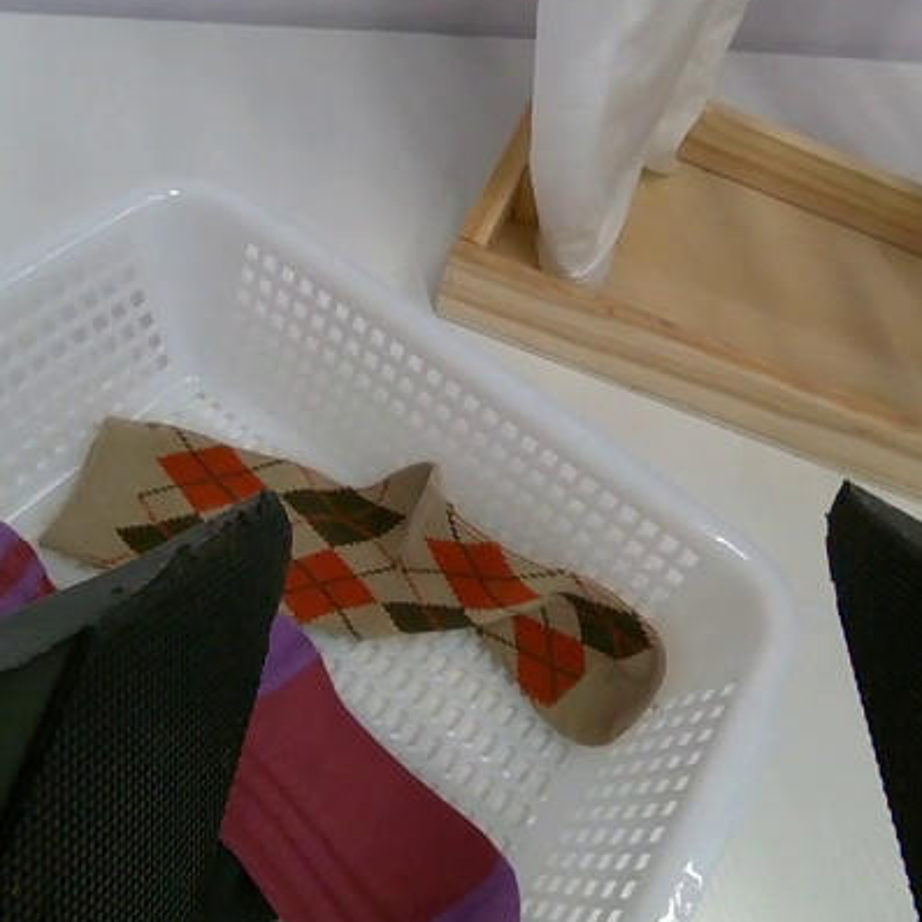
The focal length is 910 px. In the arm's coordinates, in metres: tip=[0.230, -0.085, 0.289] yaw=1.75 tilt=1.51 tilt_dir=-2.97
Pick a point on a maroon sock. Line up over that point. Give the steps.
Maroon sock: pixel (337, 823)
Going straight down, the gripper lands at: (402, 829)
Offset right in the image ≈ -0.025 m
Offset up in the image ≈ 0.001 m
Image right, in the arm's axes = (cos(yaw), sin(yaw)) = (cos(1.75), sin(1.75)) = (-0.178, 0.984)
Image up, in the arm's axes = (-sin(yaw), cos(yaw)) = (-0.984, -0.178)
Move = offset right * image right + offset up * image up = -0.025 * (-0.178, 0.984) + 0.001 * (-0.984, -0.178) = (0.003, -0.025) m
New position = tip + move = (0.230, -0.085) + (0.003, -0.025) = (0.233, -0.110) m
Length of the move = sqrt(0.003^2 + (-0.025)^2) = 0.025 m
Already lined up (within 0.02 m)? 0.025 >= 0.02, so no
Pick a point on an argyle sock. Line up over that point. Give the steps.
Argyle sock: pixel (398, 556)
Going straight down, the gripper lands at: (402, 829)
Offset right in the image ≈ -0.014 m
Offset up in the image ≈ 0.112 m
Image right, in the arm's axes = (cos(yaw), sin(yaw)) = (cos(1.75), sin(1.75)) = (-0.178, 0.984)
Image up, in the arm's axes = (-sin(yaw), cos(yaw)) = (-0.984, -0.178)
Move = offset right * image right + offset up * image up = -0.014 * (-0.178, 0.984) + 0.112 * (-0.984, -0.178) = (-0.108, -0.034) m
New position = tip + move = (0.230, -0.085) + (-0.108, -0.034) = (0.122, -0.119) m
Length of the move = sqrt((-0.108)^2 + (-0.034)^2) = 0.113 m
Already lined up (within 0.02 m)? 0.113 >= 0.02, so no
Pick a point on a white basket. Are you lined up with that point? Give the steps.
White basket: pixel (744, 556)
Going straight down, the gripper lands at: (402, 829)
Offset right in the image ≈ 0.120 m
Offset up in the image ≈ 0.092 m
Image right, in the arm's axes = (cos(yaw), sin(yaw)) = (cos(1.75), sin(1.75)) = (-0.178, 0.984)
Image up, in the arm's axes = (-sin(yaw), cos(yaw)) = (-0.984, -0.178)
Move = offset right * image right + offset up * image up = 0.120 * (-0.178, 0.984) + 0.092 * (-0.984, -0.178) = (-0.112, 0.102) m
New position = tip + move = (0.230, -0.085) + (-0.112, 0.102) = (0.118, 0.017) m
Length of the move = sqrt((-0.112)^2 + 0.102^2) = 0.151 m
Lined up (within 0.02 m)? 0.151 >= 0.02, so no
